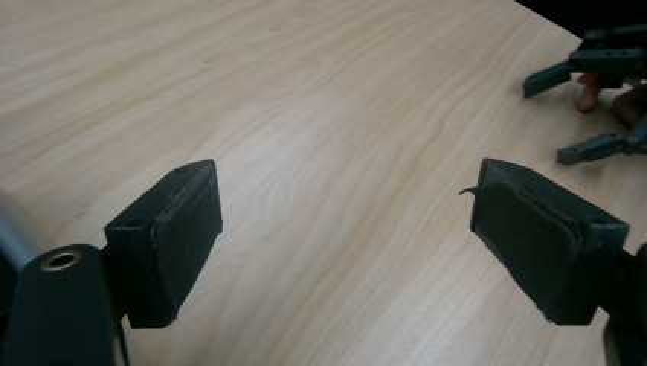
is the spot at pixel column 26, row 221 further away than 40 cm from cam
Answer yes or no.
no
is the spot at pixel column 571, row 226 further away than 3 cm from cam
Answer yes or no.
yes
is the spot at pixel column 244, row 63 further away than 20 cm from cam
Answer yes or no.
yes
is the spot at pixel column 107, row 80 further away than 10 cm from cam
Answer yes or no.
yes
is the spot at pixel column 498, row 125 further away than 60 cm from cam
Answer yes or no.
no
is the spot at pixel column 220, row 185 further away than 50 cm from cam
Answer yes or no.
no
